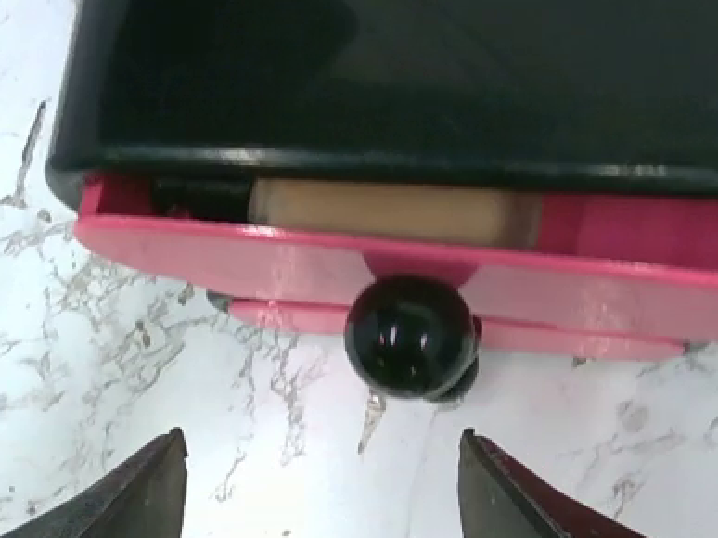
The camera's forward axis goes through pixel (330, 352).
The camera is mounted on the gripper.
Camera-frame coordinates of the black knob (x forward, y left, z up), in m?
0.164, -0.018, 0.003
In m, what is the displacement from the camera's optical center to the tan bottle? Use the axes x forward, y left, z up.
0.161, -0.013, 0.031
